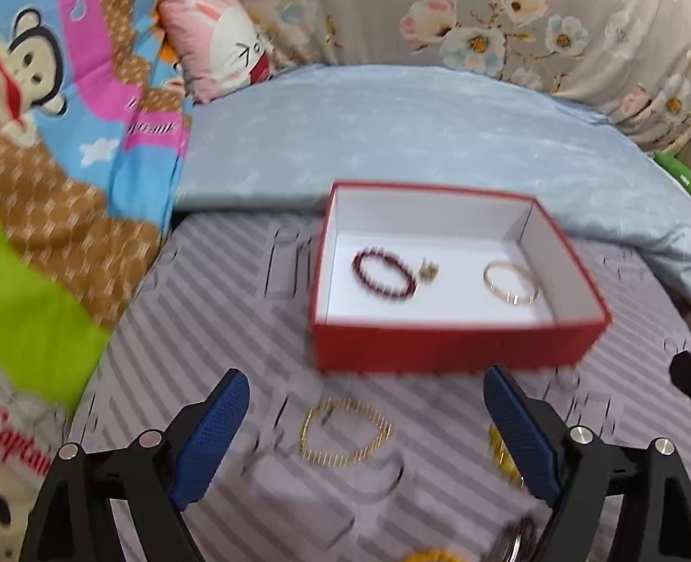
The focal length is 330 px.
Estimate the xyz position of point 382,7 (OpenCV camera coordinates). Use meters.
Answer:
(0.100, -0.833, 0.744)

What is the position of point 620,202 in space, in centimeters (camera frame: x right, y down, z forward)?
(46.2, -13.2, 40.2)

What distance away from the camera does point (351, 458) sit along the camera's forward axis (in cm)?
19.5

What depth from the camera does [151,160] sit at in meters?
0.38

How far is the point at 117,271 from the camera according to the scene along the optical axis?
12.88 inches

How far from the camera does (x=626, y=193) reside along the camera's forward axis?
43.6 centimetres

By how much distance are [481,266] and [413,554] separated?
278 mm

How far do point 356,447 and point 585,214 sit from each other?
1.346 ft

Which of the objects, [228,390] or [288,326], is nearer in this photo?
[228,390]

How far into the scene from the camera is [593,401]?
0.682ft

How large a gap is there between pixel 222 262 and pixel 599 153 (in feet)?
2.79

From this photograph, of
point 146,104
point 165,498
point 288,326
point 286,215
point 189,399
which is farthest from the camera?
point 146,104

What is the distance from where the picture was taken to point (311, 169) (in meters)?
0.41

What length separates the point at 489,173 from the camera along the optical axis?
16.47 inches

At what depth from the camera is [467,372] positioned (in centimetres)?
23.5

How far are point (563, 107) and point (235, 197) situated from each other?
1108mm

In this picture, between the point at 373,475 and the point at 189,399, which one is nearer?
the point at 373,475

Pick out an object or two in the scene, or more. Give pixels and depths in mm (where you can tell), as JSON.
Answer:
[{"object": "cartoon quilt", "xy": [42, 170]}, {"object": "small gold charm", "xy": [429, 271], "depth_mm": 314}, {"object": "gold bangle", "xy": [512, 281]}, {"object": "pink pillow", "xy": [219, 47], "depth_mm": 642}, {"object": "dark red bead bracelet", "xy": [383, 272]}, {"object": "red box", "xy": [455, 342], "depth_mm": 204}]
